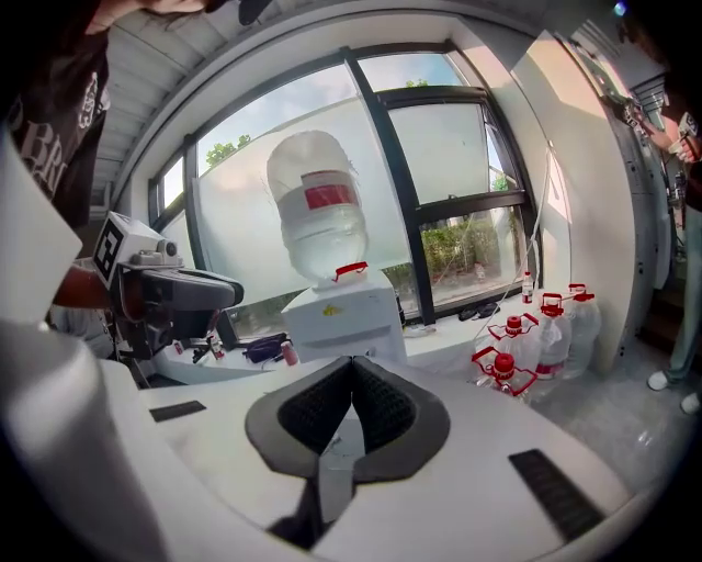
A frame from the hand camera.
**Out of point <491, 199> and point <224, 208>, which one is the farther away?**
point <224, 208>

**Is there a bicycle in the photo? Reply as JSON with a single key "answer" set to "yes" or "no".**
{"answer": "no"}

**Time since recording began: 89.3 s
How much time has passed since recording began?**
89.3 seconds have passed since recording began.

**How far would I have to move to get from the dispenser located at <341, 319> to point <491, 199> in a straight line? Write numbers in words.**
one hundred eighteen centimetres

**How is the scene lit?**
Daylight comes in through the large windows and brightens the room.

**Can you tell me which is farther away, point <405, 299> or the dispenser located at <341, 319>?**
point <405, 299>

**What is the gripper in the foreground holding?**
nothing

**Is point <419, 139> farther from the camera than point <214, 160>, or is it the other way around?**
point <214, 160>

